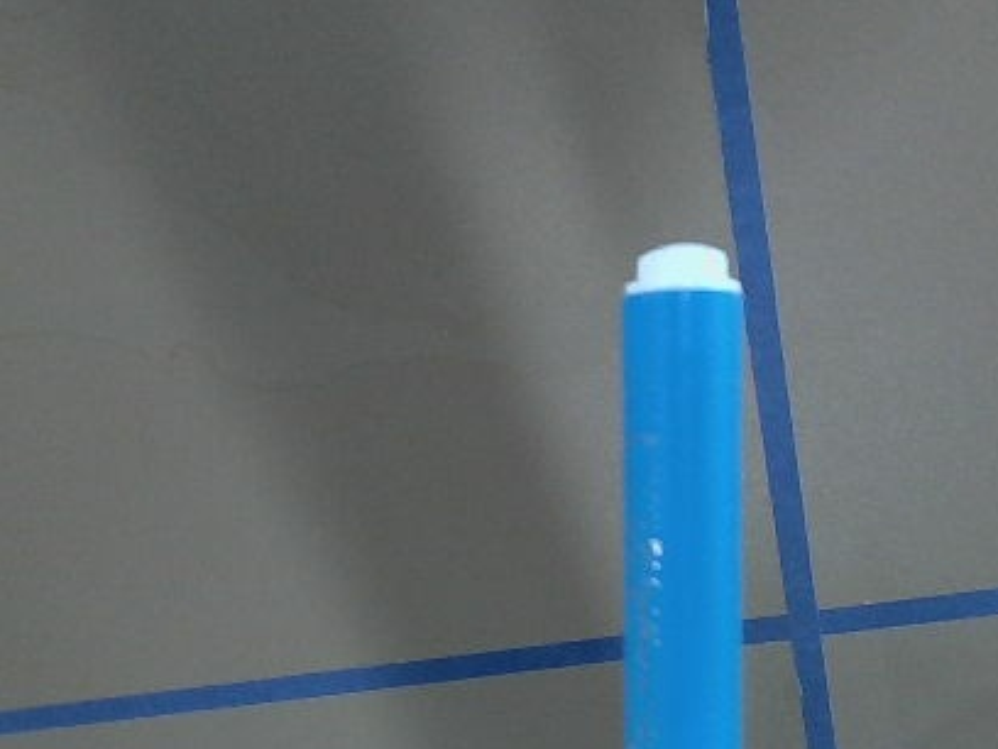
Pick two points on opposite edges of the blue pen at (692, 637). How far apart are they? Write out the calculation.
Real size ≈ 1.3 cm
Endpoints: (627, 637), (739, 637)
Size in the image = 739 − 627 = 112 px
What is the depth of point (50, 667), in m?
0.416
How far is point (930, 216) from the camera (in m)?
0.332
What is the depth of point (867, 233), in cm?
33.5
